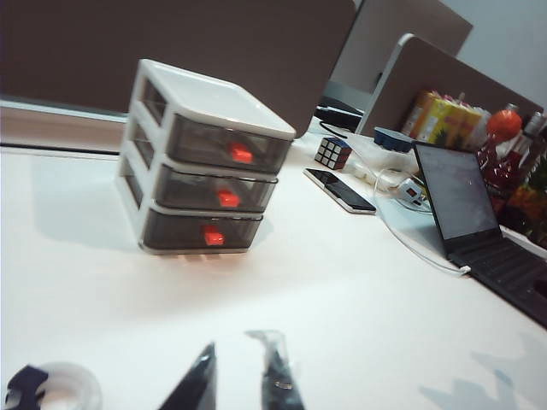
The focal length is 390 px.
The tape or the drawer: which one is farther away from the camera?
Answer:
The drawer.
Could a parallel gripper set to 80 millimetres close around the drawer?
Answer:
Yes.
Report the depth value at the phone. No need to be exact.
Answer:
786 millimetres.
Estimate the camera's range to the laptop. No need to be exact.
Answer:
805 millimetres.
